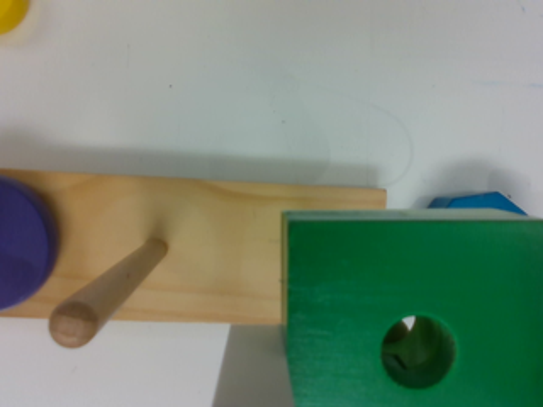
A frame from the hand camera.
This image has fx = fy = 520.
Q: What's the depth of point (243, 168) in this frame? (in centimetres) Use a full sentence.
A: In this image, the depth of point (243, 168) is roughly 33.3cm.
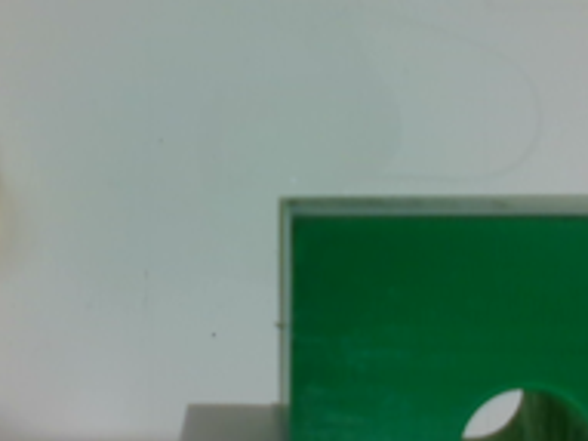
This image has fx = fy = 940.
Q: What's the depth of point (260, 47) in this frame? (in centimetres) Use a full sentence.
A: In this image, the depth of point (260, 47) is roughly 35.9cm.
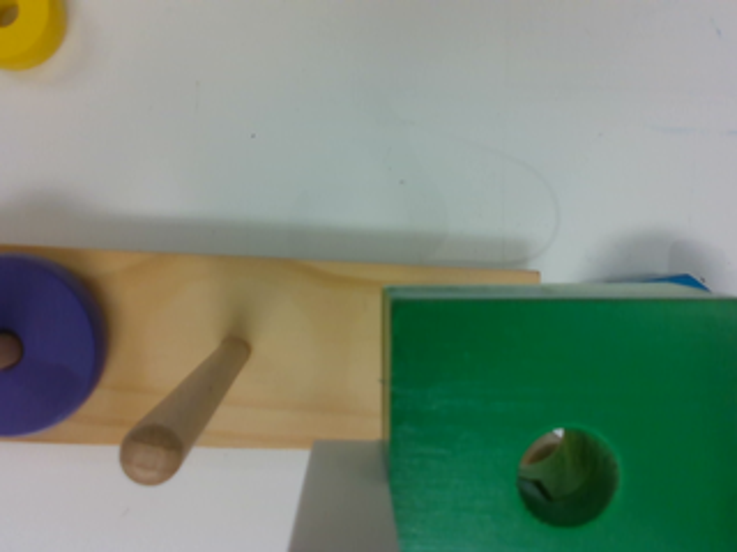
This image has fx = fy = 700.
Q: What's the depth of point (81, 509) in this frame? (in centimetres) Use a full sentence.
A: In this image, the depth of point (81, 509) is roughly 33.6cm.
